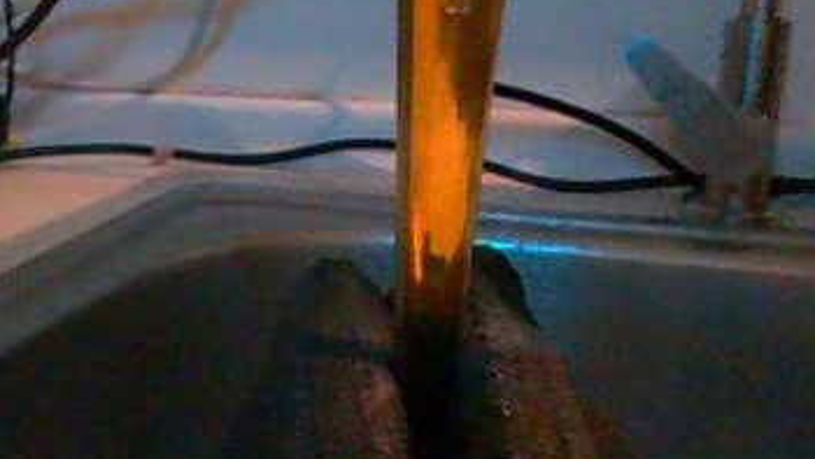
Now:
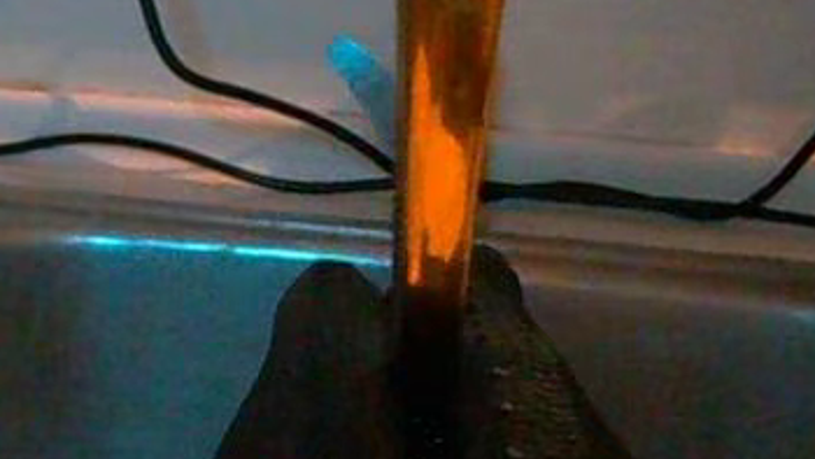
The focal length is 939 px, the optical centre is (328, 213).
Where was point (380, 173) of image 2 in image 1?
[662, 170]
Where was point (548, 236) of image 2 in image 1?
out of view
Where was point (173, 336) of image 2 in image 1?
hidden
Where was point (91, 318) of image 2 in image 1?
hidden
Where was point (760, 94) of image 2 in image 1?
out of view
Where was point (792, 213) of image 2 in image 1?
out of view
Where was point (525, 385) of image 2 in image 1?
on the gripper
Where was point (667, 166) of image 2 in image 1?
out of view
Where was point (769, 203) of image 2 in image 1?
out of view
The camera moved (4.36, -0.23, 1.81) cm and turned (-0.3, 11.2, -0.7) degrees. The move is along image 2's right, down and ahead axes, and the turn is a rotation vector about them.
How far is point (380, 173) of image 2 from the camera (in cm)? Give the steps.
Match in image 1: (662, 170)
Lens distortion: small
Corrected for the turn = (662, 170) rotated by (0.3, -11.2, 0.7) degrees = (467, 170)
Shift in x = 467 - 380 = 87 px
Pixels from centre = 467 - 328 = 139 px
Depth = (focal length * move right - pixels from centre * move ahead) / shift = (939 * 4.36 - 139 * 1.81) / 87 = (4094.04 - 251.59) / 87 = 3842.45 / 87 = 44.2 cm
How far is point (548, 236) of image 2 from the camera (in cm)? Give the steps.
Match in image 1: out of view, so can't triangulate
Depth by eye: about 40.8 cm
